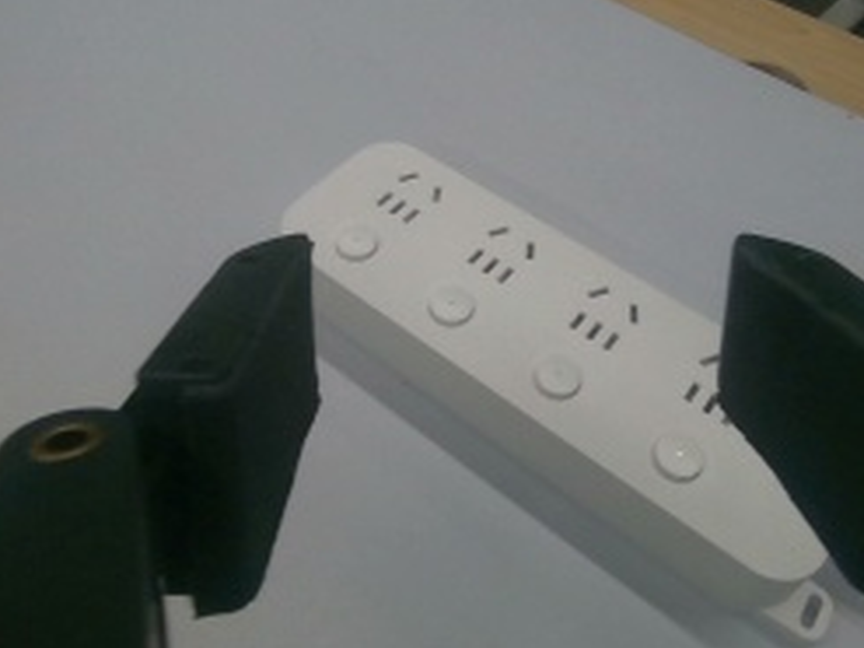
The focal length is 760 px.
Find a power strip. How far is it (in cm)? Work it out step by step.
Location: (526, 334)
Opposite edges: (525, 464), (652, 287)
Apparent span = √((652 − 525)² + (464 − 287)²) = 218 px
Real span ≈ 7.2 cm
Depth = focal length × real span ÷ apparent span = 760 × 7.2 ÷ 218 = 25.1 cm
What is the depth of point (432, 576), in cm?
22.6
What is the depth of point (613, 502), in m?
0.22
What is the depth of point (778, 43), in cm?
41.4
